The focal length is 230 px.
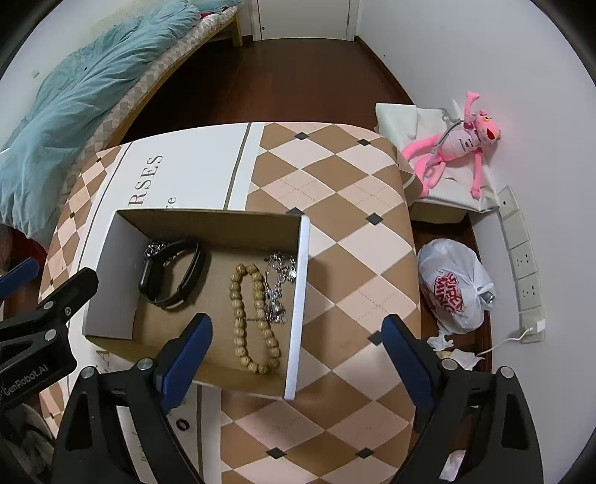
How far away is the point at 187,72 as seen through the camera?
3.963 ft

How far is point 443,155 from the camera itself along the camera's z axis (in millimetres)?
561

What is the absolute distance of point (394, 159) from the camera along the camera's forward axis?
268mm

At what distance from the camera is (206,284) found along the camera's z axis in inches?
8.22

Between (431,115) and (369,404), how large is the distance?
89.6 cm

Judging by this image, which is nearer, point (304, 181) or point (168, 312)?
point (168, 312)

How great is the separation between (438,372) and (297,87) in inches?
54.00

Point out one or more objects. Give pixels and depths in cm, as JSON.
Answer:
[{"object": "table", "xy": [354, 209], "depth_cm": 23.7}]

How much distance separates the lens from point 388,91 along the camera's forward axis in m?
1.05

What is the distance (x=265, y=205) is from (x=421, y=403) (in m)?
0.22

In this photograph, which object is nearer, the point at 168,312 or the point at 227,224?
the point at 227,224

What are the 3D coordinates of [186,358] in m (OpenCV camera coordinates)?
(-0.044, 0.042, 0.078)

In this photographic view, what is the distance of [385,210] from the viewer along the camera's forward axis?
23.5cm

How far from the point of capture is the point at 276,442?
157 millimetres

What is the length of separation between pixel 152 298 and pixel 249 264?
0.10m

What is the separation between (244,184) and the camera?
0.25 m

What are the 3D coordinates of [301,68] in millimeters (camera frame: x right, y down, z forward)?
(37, -1200, 1135)
